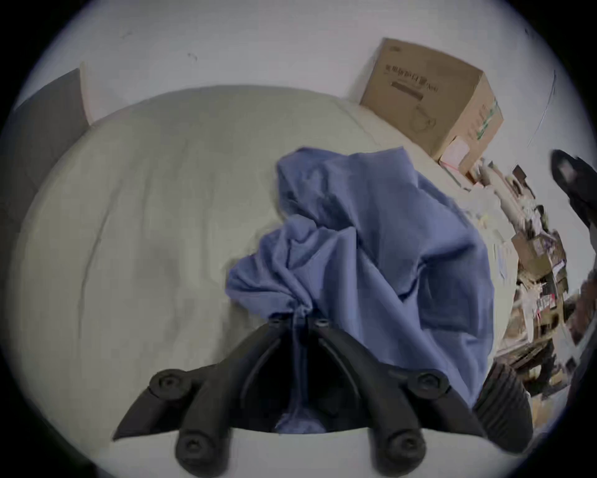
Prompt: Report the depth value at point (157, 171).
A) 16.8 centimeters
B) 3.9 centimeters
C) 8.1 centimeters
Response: A

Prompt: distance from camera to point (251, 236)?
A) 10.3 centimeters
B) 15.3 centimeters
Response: B

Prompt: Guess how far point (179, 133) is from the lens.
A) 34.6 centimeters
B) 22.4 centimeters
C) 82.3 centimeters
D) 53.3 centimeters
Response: B

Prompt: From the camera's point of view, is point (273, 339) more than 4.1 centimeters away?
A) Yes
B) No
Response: A

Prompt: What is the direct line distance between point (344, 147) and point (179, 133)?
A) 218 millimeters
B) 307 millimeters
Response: B

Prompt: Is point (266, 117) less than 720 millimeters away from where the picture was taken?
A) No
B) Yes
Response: B

